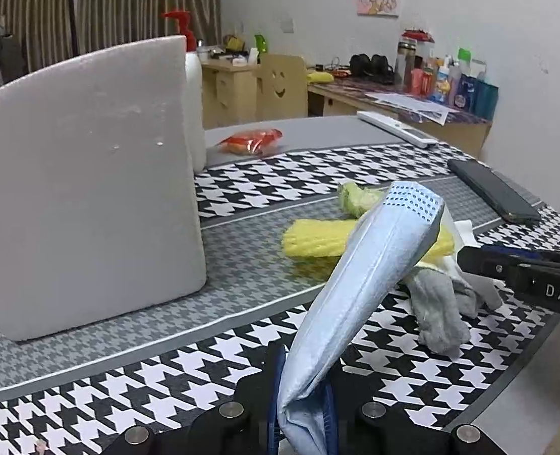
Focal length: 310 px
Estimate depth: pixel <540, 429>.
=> About 0.108 meters.
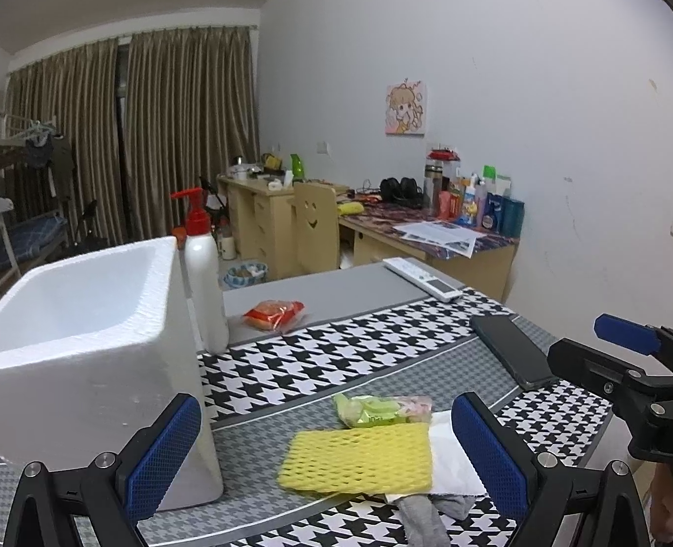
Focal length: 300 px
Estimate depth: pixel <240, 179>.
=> About 2.539 meters.
